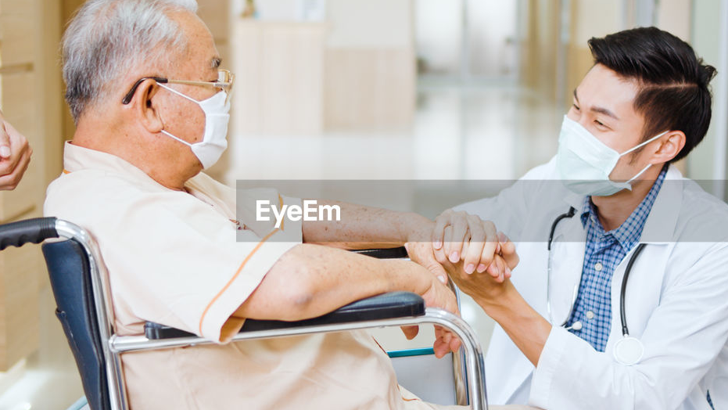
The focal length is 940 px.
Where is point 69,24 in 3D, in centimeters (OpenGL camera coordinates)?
(-41, 25, -132)

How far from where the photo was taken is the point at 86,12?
50.8 inches

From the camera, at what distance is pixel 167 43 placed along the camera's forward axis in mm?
1282

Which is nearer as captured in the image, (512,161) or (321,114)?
(512,161)

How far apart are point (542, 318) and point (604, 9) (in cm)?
1041

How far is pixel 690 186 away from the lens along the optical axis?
1571mm

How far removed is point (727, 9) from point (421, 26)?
15.0 metres

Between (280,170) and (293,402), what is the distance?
19.0ft

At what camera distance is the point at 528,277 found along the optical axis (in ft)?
5.55

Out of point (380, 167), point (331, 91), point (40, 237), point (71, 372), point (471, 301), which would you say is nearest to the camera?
point (40, 237)

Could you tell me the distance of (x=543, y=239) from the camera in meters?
1.68

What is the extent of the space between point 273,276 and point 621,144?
729 millimetres

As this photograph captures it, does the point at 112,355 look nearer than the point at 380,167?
Yes

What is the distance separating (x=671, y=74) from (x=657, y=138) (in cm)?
11

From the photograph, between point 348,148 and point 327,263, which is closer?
point 327,263

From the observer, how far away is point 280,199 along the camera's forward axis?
5.62 feet

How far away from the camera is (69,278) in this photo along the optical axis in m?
1.11

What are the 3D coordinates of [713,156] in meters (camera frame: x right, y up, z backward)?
(2.06, 0.28, -5.48)

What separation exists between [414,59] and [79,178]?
31.8ft

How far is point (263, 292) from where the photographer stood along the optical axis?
3.57ft

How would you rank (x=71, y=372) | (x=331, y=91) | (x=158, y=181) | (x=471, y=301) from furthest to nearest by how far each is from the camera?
(x=331, y=91) > (x=471, y=301) > (x=71, y=372) > (x=158, y=181)

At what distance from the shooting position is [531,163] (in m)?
7.22

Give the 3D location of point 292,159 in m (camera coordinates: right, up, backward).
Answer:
(-0.58, 0.37, -7.63)
